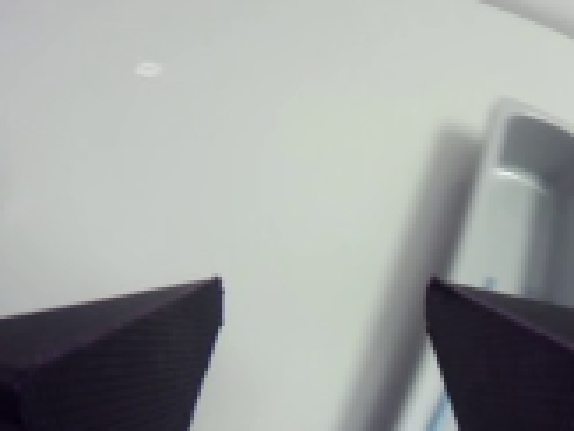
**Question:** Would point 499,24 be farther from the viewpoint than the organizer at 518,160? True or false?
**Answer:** True.

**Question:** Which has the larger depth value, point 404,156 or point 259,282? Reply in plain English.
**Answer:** Out of point 404,156 and point 259,282, the one further from the camera is point 404,156.

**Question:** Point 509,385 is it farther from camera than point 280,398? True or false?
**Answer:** False.

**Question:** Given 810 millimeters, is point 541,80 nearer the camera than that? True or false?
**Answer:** True.

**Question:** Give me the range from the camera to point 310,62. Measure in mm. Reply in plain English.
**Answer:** The distance from the camera to point 310,62 is 395 millimeters.

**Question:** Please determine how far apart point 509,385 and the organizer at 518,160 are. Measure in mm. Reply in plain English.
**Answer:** Point 509,385 and the organizer at 518,160 sit about 301 millimeters from each other.

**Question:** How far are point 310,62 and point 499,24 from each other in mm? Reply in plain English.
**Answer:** Measured point to point, point 310,62 and point 499,24 are 230 millimeters apart.

